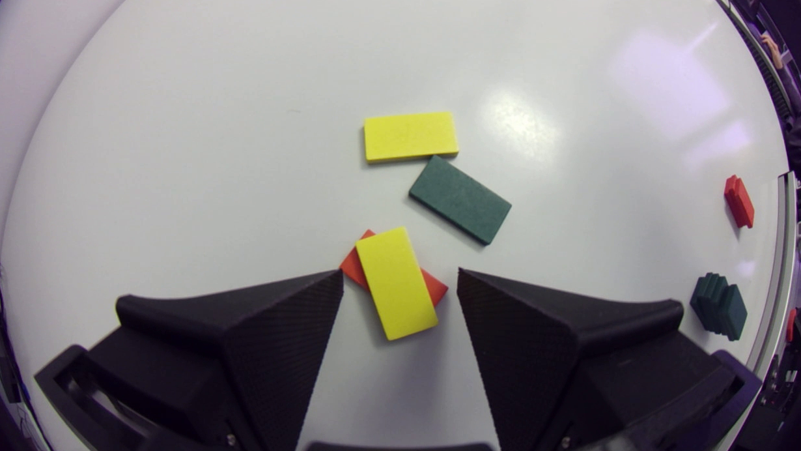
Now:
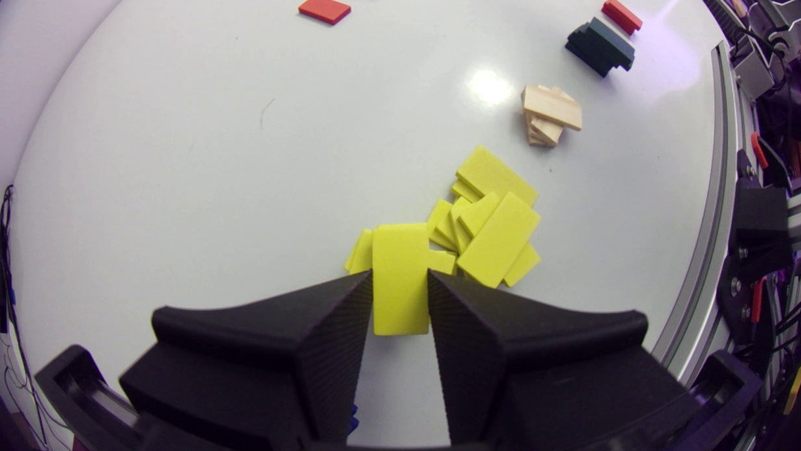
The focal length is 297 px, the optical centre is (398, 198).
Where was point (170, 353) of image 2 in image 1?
on the gripper
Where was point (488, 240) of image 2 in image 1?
out of view
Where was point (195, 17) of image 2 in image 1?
[149, 181]
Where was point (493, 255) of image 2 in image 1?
out of view
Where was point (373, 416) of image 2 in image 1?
out of view
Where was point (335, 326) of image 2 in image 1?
on the gripper
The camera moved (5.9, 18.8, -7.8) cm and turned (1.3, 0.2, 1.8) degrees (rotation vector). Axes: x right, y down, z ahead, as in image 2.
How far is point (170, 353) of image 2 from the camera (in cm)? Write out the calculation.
In image 1: it moves with the camera, so can't triangulate
Depth ≈ 4.2 cm
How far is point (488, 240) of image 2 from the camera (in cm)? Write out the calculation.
In image 1: out of view, so can't triangulate
Depth ≈ 12.6 cm
